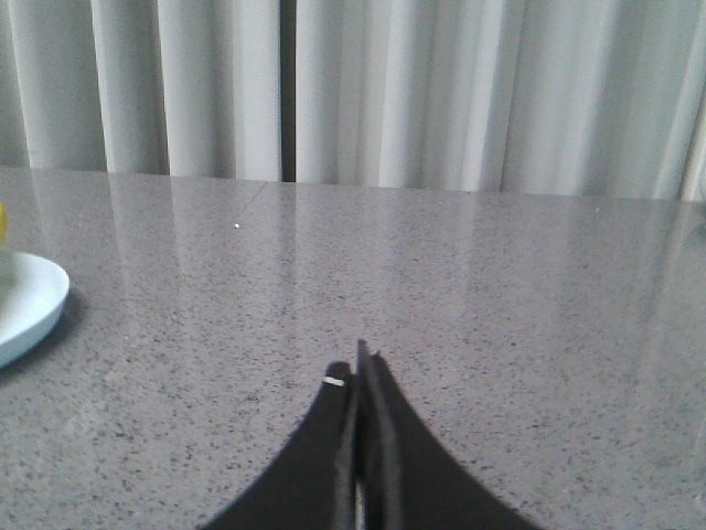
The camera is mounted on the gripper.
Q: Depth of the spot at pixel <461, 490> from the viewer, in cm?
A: 6.8 cm
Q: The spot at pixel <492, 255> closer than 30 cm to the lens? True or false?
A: false
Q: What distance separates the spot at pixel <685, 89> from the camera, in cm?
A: 67.5 cm
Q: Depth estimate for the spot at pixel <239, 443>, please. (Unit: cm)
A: 25.3 cm
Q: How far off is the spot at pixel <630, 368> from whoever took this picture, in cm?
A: 32.8 cm
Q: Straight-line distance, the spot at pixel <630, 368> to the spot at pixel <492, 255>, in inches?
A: 7.6 in
